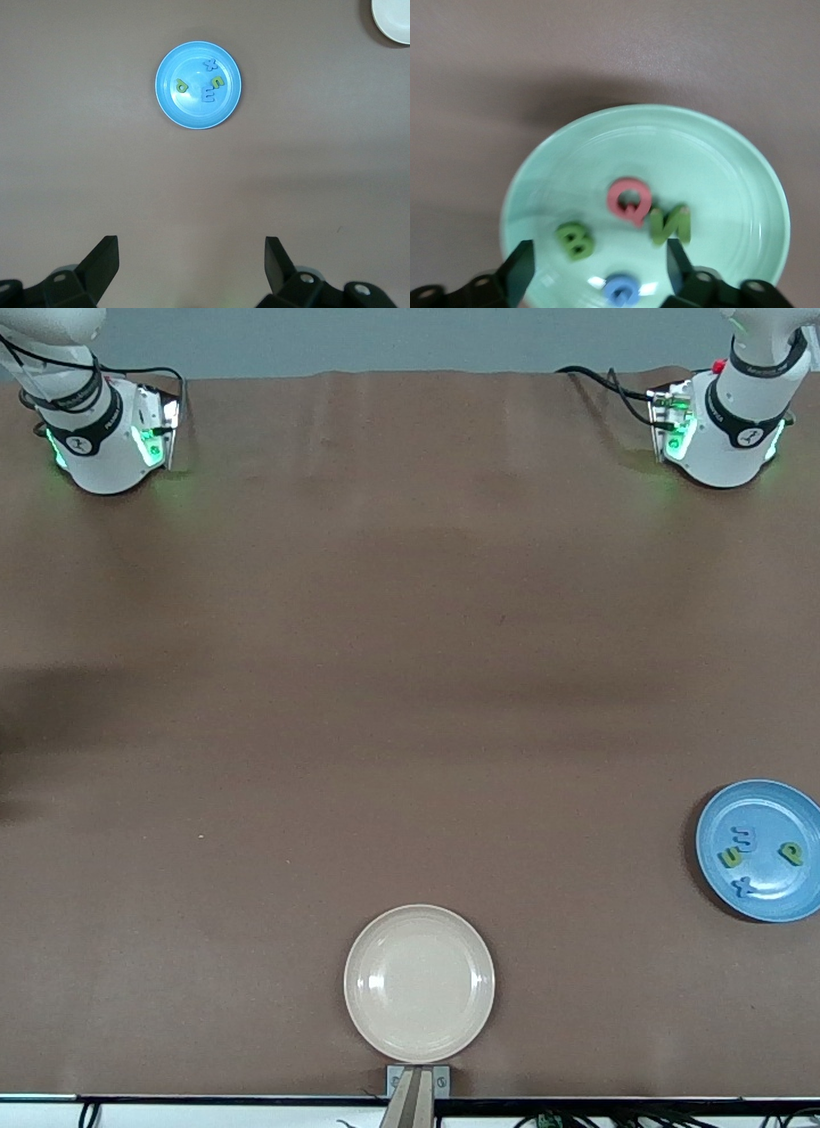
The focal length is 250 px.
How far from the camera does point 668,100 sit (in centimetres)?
16.8

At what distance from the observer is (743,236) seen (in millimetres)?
189

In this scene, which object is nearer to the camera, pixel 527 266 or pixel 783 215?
pixel 527 266

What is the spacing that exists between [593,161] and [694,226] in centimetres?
9.3

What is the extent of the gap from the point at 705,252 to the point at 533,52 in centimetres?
19.5

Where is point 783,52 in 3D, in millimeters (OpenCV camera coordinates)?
(107, -65, 157)

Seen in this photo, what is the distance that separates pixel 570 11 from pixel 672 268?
16.4cm

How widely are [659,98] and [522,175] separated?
10.4 cm

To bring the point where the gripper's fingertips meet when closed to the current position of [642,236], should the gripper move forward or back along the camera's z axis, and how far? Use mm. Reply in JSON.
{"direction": "forward", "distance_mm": 32}

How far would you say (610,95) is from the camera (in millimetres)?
169

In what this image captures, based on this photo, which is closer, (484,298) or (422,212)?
(484,298)

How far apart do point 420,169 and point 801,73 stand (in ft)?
0.920

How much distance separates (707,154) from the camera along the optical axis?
0.173m

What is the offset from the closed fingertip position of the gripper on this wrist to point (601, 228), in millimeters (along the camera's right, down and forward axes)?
(-1, -2, 31)

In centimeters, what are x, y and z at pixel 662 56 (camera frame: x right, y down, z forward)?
(3.0, -6.4, 16.1)

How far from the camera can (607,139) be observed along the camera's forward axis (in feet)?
0.569

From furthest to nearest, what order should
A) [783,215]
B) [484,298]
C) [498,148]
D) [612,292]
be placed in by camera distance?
[612,292]
[498,148]
[783,215]
[484,298]

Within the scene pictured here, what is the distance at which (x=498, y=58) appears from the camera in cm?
16.5

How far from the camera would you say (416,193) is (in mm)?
194

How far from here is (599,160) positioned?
17.9 cm

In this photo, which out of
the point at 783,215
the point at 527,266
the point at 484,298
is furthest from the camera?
the point at 783,215

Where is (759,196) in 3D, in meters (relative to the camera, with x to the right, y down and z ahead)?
(0.100, 0.029, 0.171)

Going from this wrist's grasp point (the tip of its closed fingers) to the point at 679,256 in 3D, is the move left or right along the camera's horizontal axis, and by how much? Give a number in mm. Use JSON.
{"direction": "right", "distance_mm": 43}

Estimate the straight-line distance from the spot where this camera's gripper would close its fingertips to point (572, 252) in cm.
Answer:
4.0

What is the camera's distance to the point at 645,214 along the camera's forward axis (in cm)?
18.5

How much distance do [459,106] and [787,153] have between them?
235mm
